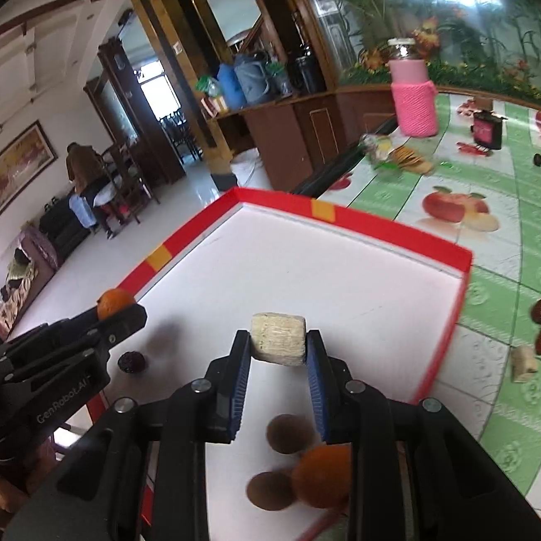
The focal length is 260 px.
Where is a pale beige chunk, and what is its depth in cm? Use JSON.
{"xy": [278, 344], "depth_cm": 11.5}
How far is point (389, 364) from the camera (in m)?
0.14
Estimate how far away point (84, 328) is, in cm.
14.7
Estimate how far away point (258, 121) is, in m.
1.38
